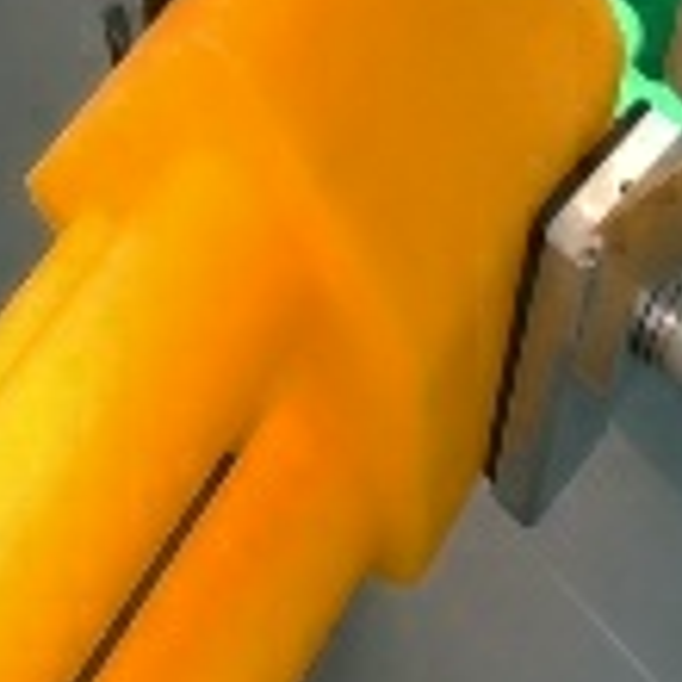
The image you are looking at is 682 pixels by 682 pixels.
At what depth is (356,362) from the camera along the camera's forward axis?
0.108m

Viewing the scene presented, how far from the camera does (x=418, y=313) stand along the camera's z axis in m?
0.107

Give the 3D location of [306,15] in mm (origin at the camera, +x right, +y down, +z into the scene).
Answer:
(-4, -25, 104)

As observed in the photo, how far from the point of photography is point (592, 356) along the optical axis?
0.398ft

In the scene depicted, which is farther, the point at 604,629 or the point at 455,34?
the point at 604,629

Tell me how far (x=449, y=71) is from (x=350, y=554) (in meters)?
0.044

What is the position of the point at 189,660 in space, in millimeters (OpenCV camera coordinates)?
(-17, 27, 105)

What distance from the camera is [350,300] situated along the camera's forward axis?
10.5cm

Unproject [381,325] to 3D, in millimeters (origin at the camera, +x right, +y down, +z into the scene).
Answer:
(4, -1, 105)

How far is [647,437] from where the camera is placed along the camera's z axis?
308mm

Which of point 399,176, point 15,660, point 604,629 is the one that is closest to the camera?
point 15,660

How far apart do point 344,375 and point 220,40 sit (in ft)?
0.099

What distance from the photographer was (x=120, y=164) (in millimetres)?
110

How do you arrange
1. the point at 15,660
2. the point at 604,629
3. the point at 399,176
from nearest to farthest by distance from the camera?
the point at 15,660 → the point at 399,176 → the point at 604,629

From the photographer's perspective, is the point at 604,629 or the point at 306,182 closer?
the point at 306,182

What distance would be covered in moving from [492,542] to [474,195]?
18.8 centimetres

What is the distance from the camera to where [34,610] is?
3.47 inches

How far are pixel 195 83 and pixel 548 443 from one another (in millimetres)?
58

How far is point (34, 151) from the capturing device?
0.376m

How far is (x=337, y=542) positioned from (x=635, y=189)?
1.84 inches

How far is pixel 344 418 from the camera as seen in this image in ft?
0.371

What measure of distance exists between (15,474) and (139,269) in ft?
0.067

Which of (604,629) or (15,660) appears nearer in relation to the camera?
(15,660)
